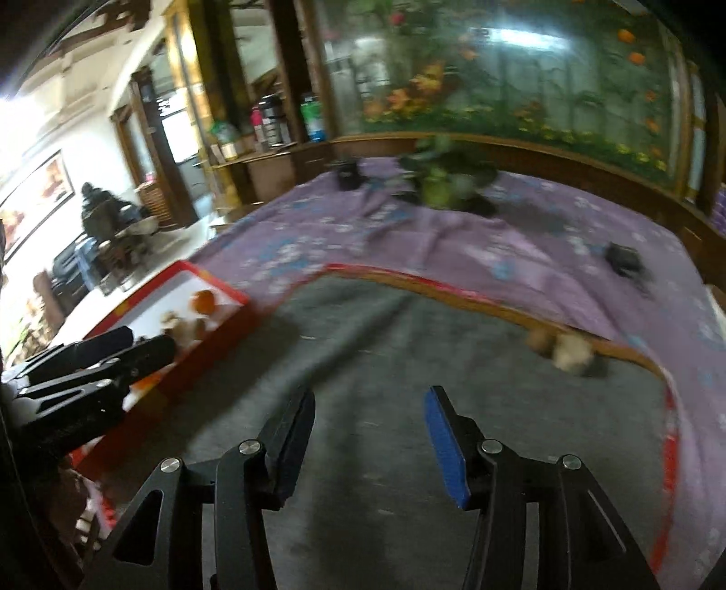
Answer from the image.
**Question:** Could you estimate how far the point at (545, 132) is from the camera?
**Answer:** 31.8 in.

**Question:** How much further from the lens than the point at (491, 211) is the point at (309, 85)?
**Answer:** 32.8 in.

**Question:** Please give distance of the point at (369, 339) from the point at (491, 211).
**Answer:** 11.8 in.

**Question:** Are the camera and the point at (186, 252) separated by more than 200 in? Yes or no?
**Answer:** No.

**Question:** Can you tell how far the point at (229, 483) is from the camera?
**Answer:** 2.2 in.

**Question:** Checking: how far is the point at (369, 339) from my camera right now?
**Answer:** 9.2 in.

